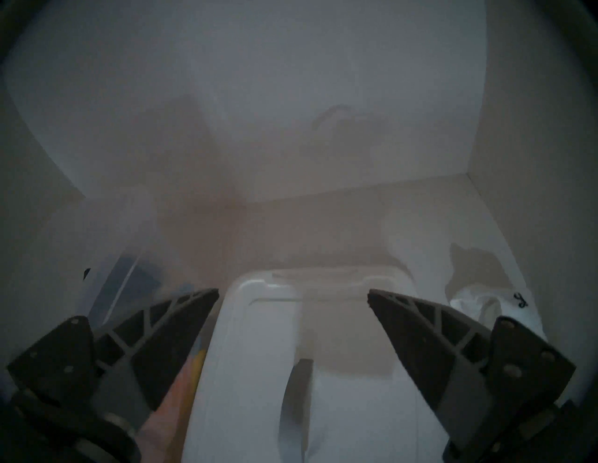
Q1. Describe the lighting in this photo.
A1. The lighting is dim, with dark corners and soft shadows.

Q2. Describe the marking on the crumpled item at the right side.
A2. It has a small black marking that stands out against its white surface.

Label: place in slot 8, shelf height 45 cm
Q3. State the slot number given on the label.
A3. Slot 8

Q4. I want the one farther from the camera, the spot seen at (485, 306) or the surface at (191, 213).
A4. surface at (191, 213)

Q5. How far do you reckon the surface at (292, 61) is from the spot seen at (485, 306) (centimeters)? Leave out the unit.
A5. 42.7

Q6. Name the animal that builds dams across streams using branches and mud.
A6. The beaver

Q7. How far away from the viewer does the surface at (292, 61) sit (centimeters)? Leave out the unit.
A7. 30.4

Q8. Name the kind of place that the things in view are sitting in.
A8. A pale, walled bin or compartment

